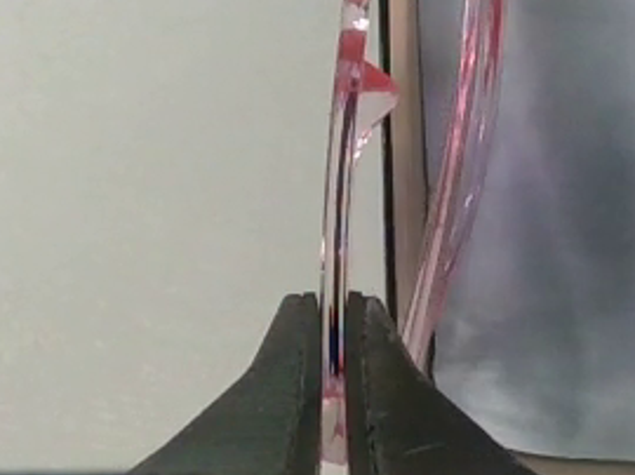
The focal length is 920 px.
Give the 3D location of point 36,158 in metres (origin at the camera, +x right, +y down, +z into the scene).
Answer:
(-0.072, -0.020, 0.238)

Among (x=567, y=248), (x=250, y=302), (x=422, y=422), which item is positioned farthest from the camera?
(x=250, y=302)

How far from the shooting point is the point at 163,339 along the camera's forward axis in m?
0.224

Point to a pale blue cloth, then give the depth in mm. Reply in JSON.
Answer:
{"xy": [593, 111], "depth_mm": 182}

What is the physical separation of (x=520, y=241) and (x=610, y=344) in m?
0.027

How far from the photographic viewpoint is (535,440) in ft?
0.614

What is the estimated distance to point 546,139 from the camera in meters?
0.185

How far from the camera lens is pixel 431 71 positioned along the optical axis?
191mm

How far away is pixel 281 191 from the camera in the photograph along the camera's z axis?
211 millimetres

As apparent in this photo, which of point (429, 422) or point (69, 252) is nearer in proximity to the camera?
point (429, 422)

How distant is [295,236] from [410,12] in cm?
5.6

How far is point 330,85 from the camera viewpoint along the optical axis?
0.207 metres

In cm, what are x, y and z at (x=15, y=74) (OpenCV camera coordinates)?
(-7.8, -4.3, 24.0)

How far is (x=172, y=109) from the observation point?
0.727ft

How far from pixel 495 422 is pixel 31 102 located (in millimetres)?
140

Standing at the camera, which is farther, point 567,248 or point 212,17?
point 212,17

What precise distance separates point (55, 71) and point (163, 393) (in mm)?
86

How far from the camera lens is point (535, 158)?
18.6 cm
